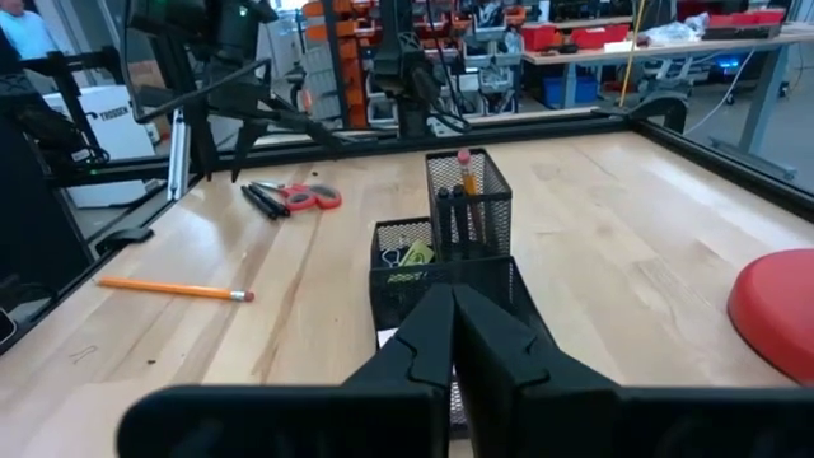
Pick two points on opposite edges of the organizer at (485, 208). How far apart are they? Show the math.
True size: about 5.4 cm
Edges: (430, 208), (511, 200)
Size in the image = sqrt((511 - 430)^2 + (208 - 200)^2) = 81 px
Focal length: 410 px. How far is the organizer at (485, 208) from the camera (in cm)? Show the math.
Depth = focal length * true size / size in the image = 410 * 5.4 / 81 = 27.3 cm
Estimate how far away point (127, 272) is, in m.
0.420
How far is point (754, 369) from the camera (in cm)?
25.0
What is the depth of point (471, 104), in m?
2.057
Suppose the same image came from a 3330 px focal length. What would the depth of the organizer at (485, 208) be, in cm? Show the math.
Depth = focal length * true size / size in the image = 3330 * 5.4 / 81 = 222.0 cm
